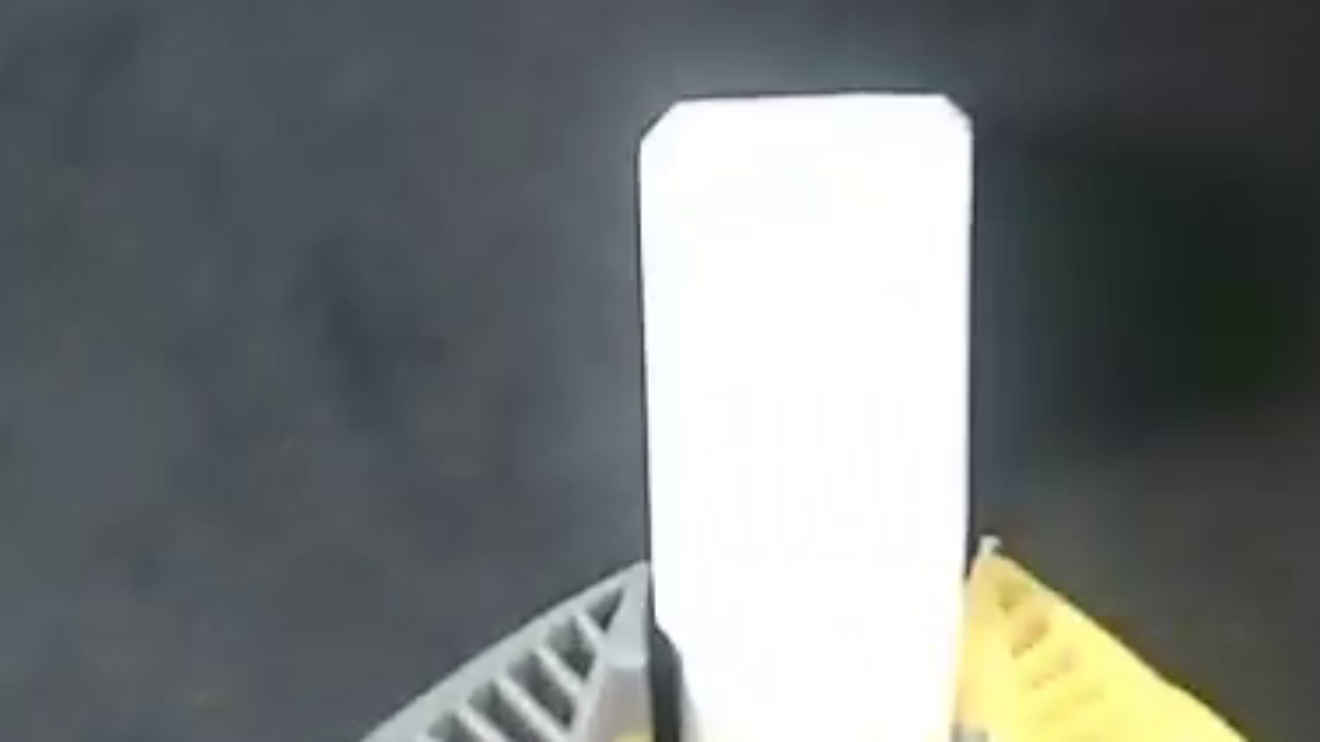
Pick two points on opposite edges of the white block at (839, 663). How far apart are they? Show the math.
Physical span ≈ 2.0 cm
Endpoints: (677, 663), (957, 663)
Apparent span = 957 - 677 = 280 px
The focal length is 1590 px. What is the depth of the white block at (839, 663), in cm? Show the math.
Distance from the camera = focal length × physical span / apparent span = 1590 × 2.0 / 280 = 11.4 cm
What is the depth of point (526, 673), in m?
0.112
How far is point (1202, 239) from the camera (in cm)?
13.6
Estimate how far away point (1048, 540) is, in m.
0.145
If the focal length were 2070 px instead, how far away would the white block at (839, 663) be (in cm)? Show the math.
Distance from the camera = focal length × physical span / apparent span = 2070 × 2.0 / 280 = 14.8 cm
